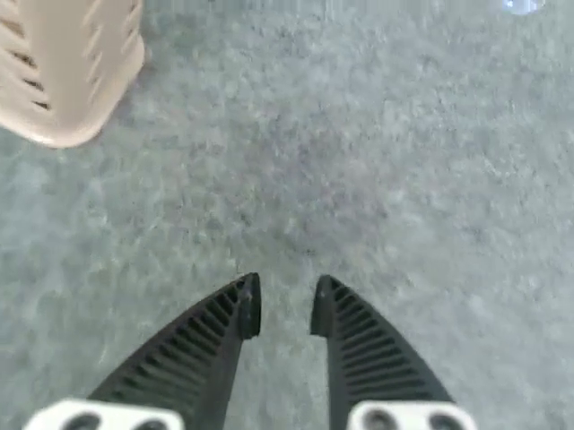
Depth of the spot at pixel [255, 290] from the viewer in mm? Answer: 125 mm
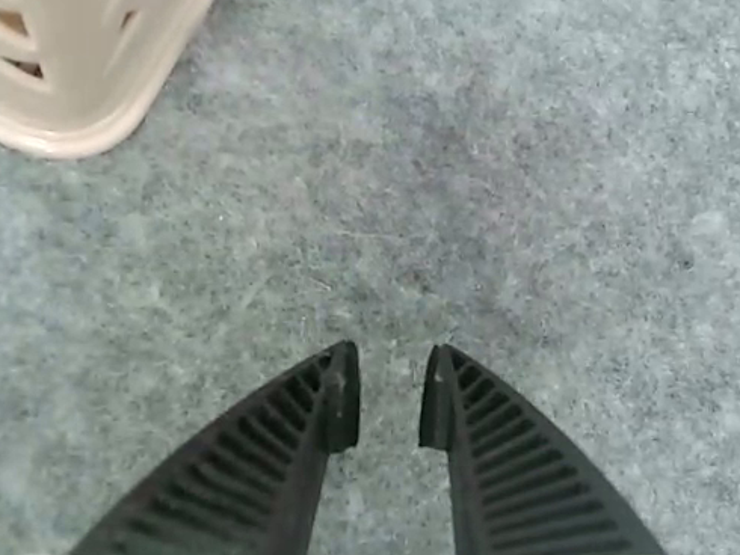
Depth of the spot at pixel [651, 228] from the viewer in mm? Answer: 194 mm
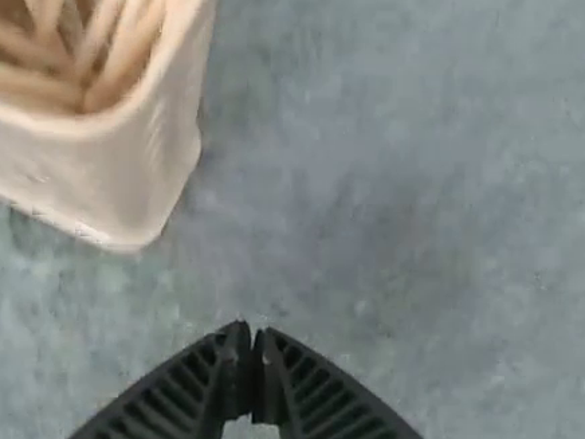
Depth of the spot at pixel [456, 338] from the viewer in mm? Answer: 292 mm
